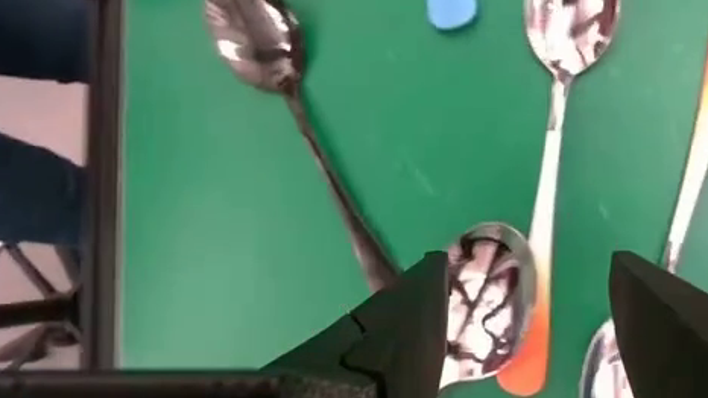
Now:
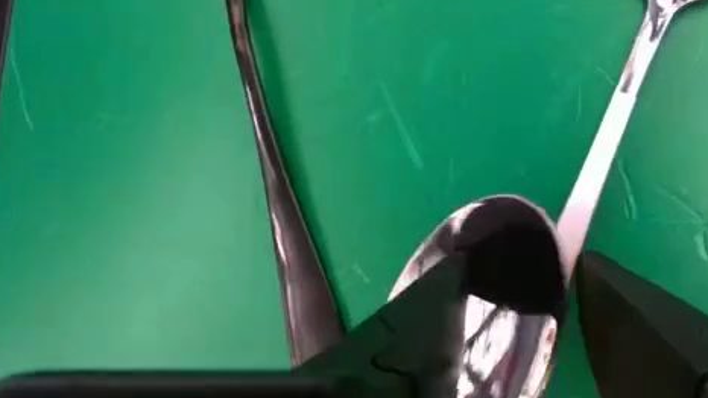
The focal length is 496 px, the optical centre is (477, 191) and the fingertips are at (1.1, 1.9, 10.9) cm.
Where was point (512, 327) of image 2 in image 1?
[503, 292]
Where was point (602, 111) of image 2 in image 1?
[542, 145]
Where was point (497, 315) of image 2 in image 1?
[490, 283]
